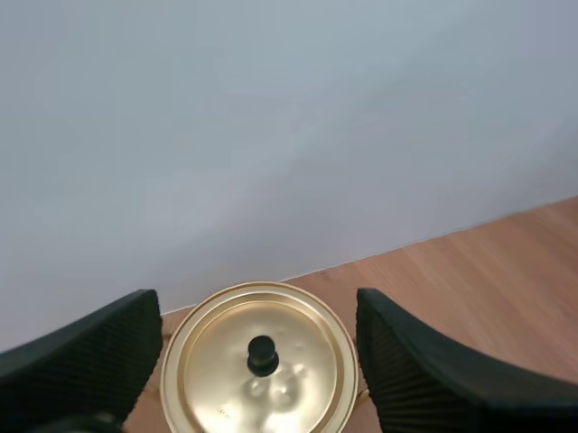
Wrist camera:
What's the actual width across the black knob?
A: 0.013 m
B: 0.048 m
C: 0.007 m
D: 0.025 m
D: 0.025 m
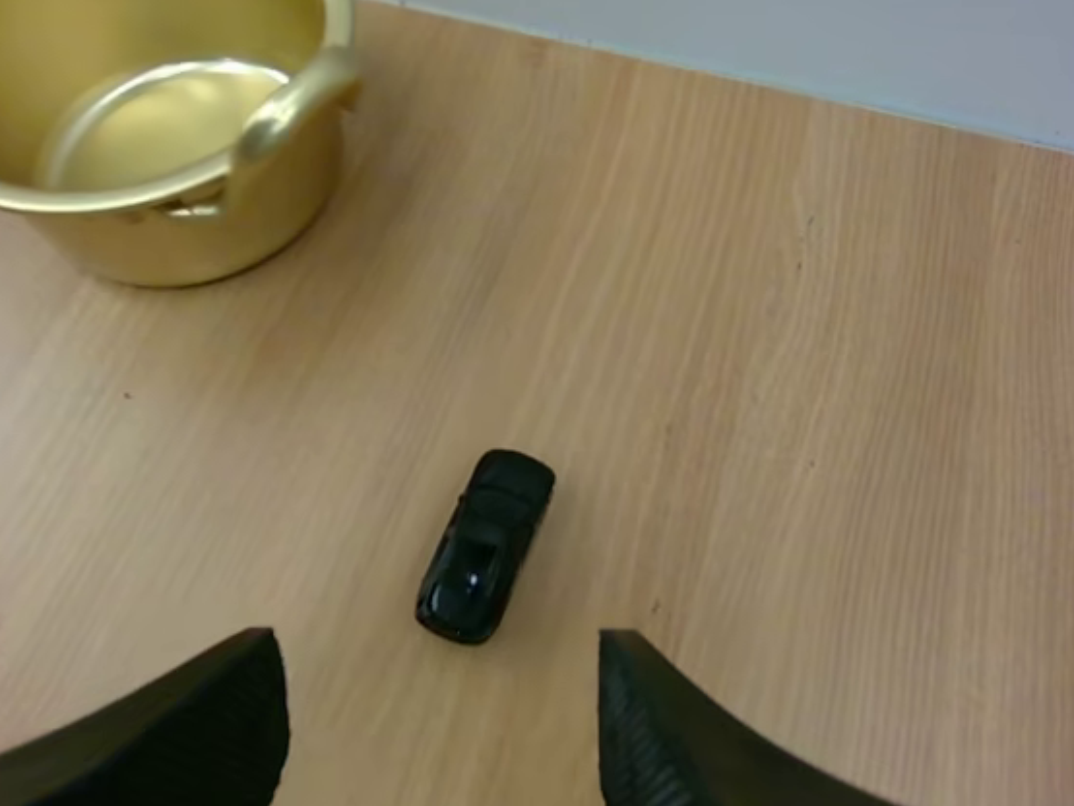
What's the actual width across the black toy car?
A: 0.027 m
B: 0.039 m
A: 0.027 m
